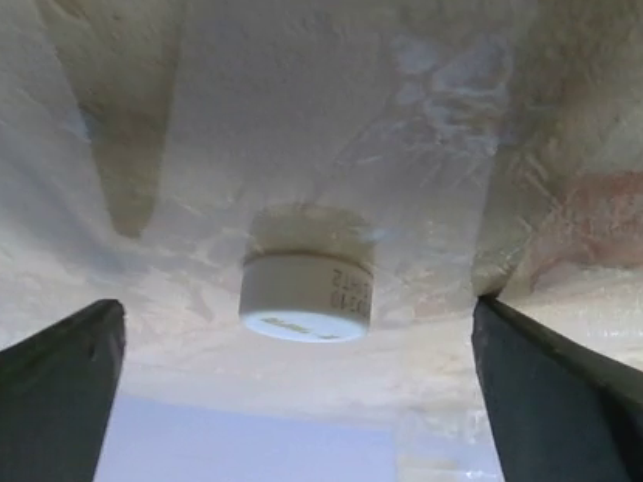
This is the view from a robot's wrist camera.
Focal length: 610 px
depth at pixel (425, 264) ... 12.8cm
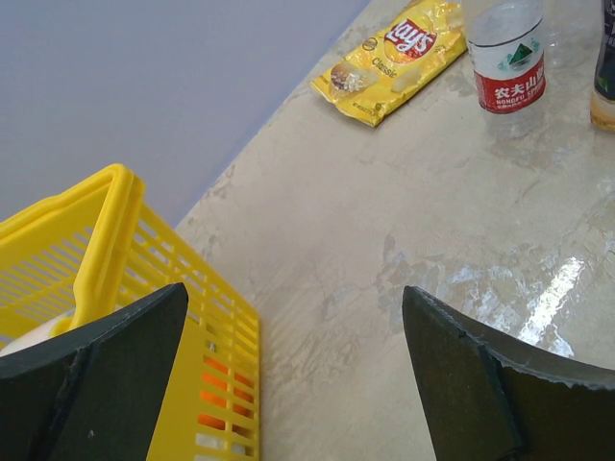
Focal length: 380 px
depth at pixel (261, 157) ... 63.6cm
